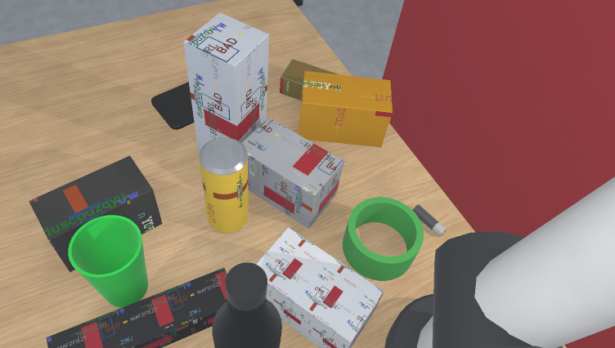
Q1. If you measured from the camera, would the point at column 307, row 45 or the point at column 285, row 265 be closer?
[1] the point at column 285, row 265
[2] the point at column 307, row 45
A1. [1] the point at column 285, row 265

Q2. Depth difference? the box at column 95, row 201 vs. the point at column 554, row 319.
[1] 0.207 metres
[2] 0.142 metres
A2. [1] 0.207 metres

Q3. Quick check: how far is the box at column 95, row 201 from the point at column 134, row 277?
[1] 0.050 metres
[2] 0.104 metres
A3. [2] 0.104 metres

